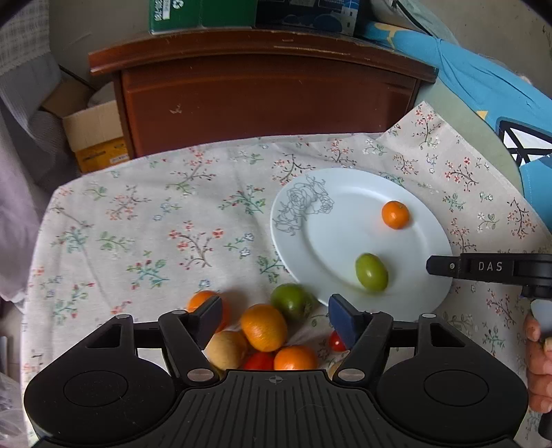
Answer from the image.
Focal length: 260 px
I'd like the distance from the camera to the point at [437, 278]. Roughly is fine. approximately 22 cm
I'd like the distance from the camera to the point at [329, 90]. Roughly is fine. approximately 31 cm
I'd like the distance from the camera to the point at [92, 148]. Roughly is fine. approximately 37 cm
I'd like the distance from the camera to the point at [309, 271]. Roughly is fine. approximately 22 cm
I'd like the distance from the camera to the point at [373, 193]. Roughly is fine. approximately 31 cm
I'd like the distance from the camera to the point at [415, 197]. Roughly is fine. approximately 30 cm
